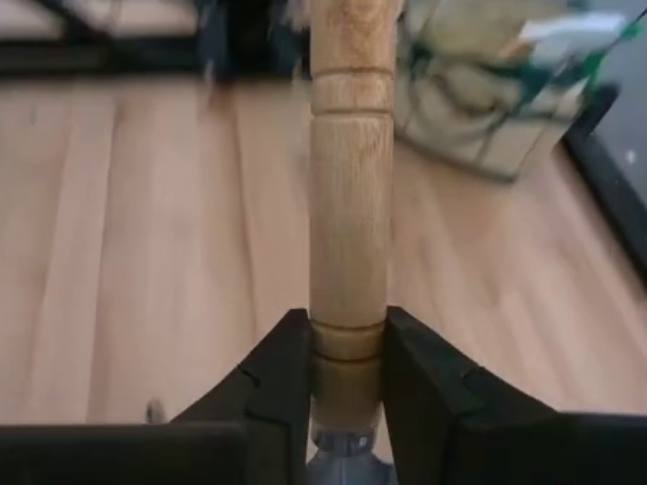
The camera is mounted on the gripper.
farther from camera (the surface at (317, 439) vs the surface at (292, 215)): The surface at (292, 215)
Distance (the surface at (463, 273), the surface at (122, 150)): 378 millimeters
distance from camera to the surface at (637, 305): 467 millimeters
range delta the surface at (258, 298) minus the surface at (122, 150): -73 millimeters
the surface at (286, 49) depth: 565 millimeters
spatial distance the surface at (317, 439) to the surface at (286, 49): 543 millimeters
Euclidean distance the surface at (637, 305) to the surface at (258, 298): 371 millimeters
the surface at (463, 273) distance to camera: 460 millimeters
